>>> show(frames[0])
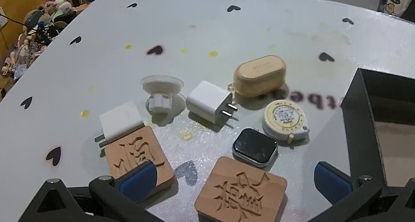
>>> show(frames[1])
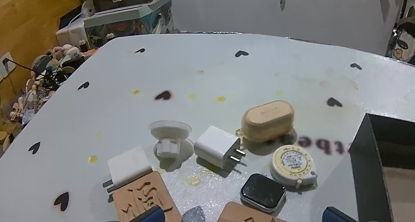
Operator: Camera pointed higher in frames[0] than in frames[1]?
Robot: No
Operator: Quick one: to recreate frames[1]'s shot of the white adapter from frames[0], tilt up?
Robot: Yes
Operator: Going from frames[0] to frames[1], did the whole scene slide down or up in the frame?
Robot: Down
